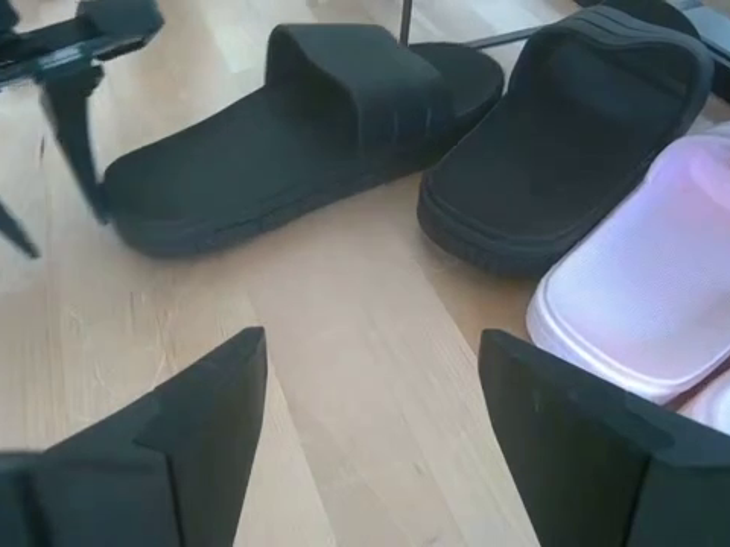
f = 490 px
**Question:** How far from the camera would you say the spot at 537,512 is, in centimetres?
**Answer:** 8.5 cm

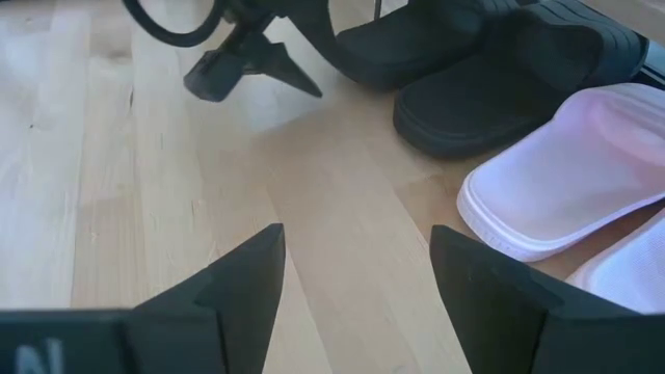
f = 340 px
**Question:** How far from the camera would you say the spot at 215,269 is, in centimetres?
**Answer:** 7.1 cm

